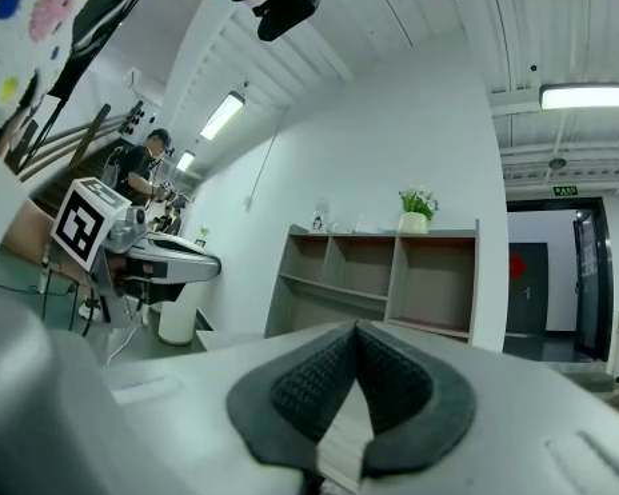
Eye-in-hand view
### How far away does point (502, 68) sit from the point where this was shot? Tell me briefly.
About 745 millimeters from the camera.

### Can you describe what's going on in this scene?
A dark two-fingered gripper is held over a pale surface in a white-walled room with ceiling lights. Ahead is an open shelf unit, with an open doorway off to the right. On the left, a person in a cap and dark clothes stands near some equipment that includes a box with a black-and-white marker.

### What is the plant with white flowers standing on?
The top of the shelf unit

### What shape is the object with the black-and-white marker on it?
A cube

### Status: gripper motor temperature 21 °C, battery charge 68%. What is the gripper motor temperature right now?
The gripper motor temperature is 21 °C.

